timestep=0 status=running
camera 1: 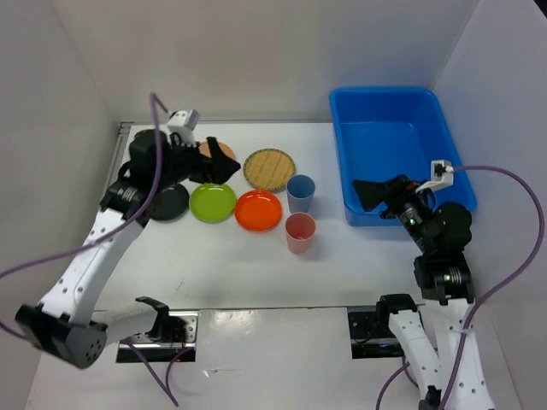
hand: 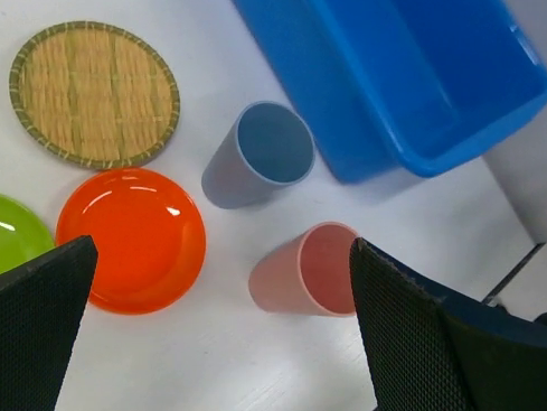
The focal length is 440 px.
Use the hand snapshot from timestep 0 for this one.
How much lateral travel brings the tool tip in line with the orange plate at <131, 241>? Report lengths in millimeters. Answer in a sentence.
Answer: Measured left/right from the fingertips, the orange plate at <131, 241> sits 103 mm to the left.
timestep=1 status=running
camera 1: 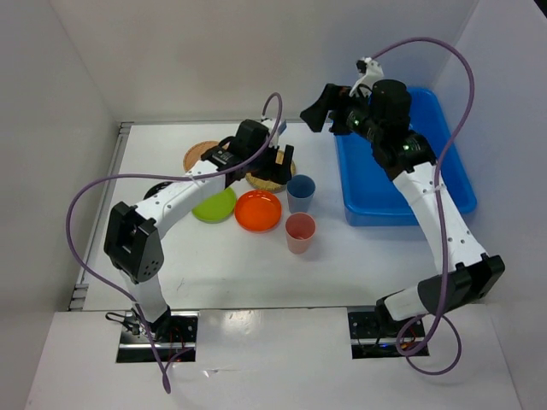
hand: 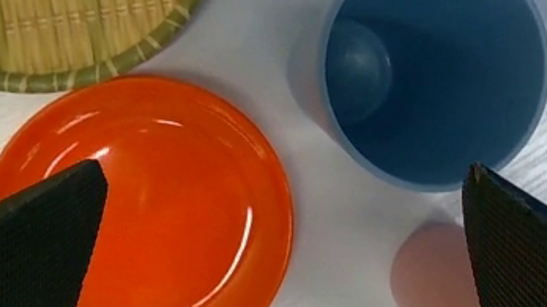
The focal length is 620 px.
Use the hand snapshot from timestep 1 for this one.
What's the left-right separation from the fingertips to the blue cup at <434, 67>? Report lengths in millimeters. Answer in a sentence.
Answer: The left/right displacement of the blue cup at <434, 67> relative to the tool tip is 67 mm to the right.
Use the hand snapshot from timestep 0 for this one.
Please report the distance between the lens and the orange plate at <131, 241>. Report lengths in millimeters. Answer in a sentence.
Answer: From the lens, the orange plate at <131, 241> is about 449 mm away.
